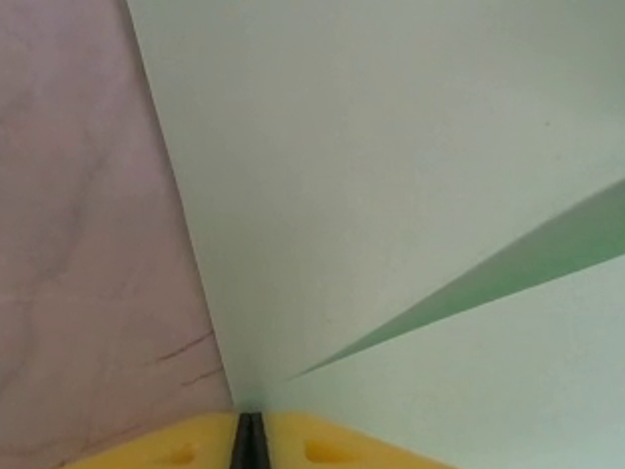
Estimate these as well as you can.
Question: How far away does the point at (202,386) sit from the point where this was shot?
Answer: Close to 9.3 cm.

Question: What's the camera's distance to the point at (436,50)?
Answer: I'd estimate 9.4 cm.

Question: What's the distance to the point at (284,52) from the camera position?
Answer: It's about 8.6 cm away.

